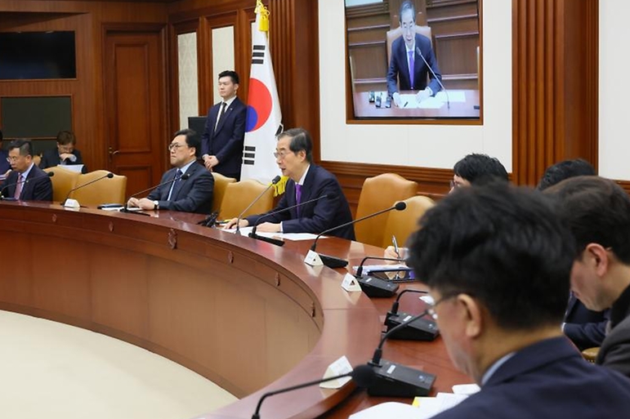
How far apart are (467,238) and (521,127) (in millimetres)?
4604

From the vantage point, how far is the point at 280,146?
5.11 meters

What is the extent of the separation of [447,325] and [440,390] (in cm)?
95

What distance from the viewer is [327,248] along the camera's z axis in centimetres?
411

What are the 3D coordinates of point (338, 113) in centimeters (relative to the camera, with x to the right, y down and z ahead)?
(19, -77, 745)

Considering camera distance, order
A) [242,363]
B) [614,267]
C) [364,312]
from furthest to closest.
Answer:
[242,363] > [364,312] > [614,267]

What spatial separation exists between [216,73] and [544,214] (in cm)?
805

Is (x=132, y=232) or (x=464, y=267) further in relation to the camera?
(x=132, y=232)

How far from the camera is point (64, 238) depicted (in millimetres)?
5605

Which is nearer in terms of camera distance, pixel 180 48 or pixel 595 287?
pixel 595 287

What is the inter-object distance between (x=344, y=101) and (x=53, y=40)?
3709 millimetres

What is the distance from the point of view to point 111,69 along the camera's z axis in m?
9.71

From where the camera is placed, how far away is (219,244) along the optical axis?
14.1 feet

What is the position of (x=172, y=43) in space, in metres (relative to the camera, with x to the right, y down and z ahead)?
(-1.50, -1.74, 9.84)

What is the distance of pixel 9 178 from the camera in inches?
271

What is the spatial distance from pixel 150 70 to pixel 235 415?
846 cm

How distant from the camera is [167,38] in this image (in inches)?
389

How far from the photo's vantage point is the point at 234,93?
7775mm

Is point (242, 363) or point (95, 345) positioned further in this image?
point (95, 345)

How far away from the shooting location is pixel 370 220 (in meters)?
5.02

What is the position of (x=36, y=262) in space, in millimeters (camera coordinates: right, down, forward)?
(-1749, 333, 5868)

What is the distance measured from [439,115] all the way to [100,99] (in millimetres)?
4410

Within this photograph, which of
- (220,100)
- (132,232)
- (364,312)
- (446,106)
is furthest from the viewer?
(220,100)
